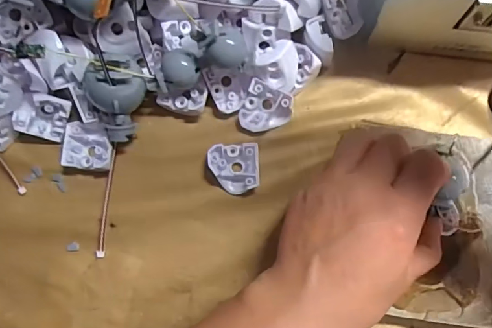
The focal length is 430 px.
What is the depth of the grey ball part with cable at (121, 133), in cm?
28.6
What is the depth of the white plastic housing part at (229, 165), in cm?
28.7
